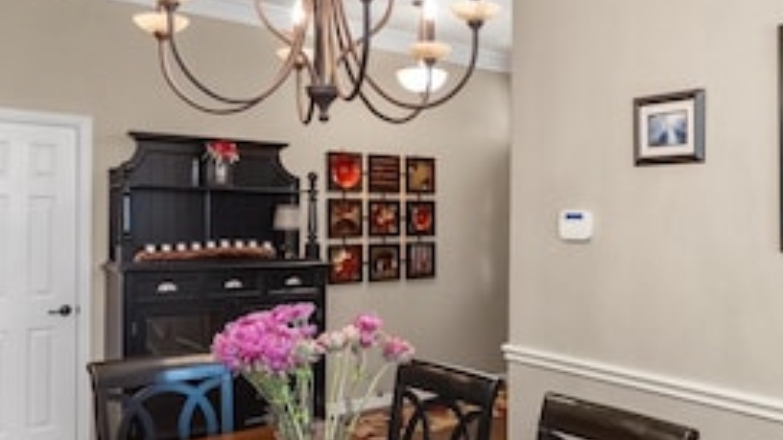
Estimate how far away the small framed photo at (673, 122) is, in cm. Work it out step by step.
Edge pixels: (669, 92), (669, 164)
Actual span ≈ 24.1 cm
Apparent span = 164 - 92 = 72 px
Focal length ≈ 790 px
Depth = focal length × actual span / apparent span = 790 × 24.1 / 72 = 264.4 cm
